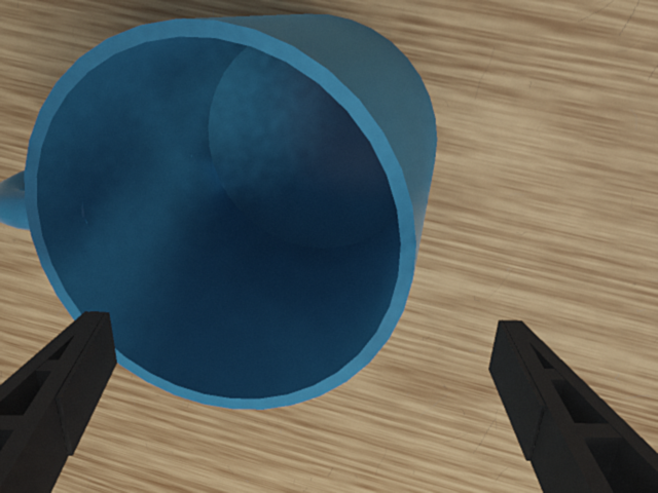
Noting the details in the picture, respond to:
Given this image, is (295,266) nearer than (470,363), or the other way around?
(295,266)

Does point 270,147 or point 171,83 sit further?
point 270,147

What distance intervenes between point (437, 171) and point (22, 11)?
16.4cm

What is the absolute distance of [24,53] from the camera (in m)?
0.222

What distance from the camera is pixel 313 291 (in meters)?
0.186

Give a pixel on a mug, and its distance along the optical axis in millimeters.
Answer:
(233, 200), 222 millimeters

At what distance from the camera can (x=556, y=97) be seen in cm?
18.8

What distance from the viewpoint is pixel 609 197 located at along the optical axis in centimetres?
19.6

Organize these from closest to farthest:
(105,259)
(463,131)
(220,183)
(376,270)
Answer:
(105,259), (376,270), (463,131), (220,183)

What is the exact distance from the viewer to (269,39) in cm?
10.3

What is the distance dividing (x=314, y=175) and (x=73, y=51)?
10.2cm

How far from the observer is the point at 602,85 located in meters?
0.184

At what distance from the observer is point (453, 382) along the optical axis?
0.236 m

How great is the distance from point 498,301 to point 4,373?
0.782 feet

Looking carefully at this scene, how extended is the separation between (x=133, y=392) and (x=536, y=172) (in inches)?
8.01

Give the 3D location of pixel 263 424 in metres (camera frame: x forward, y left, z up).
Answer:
(0.265, 0.030, -0.081)

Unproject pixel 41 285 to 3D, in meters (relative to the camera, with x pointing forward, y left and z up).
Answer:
(0.262, 0.129, -0.017)

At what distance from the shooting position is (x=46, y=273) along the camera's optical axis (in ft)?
0.439
